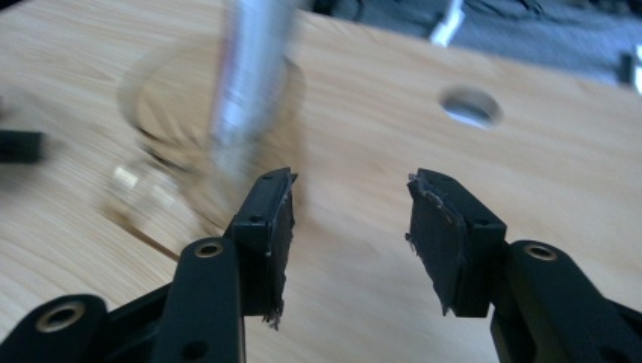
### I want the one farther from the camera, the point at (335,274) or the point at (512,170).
the point at (512,170)

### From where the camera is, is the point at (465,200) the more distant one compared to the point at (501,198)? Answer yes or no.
no

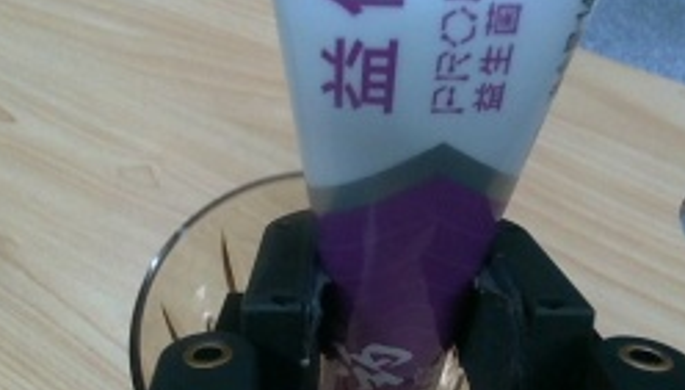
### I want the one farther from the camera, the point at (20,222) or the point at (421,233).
the point at (20,222)

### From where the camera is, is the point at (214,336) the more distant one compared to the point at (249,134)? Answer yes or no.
no

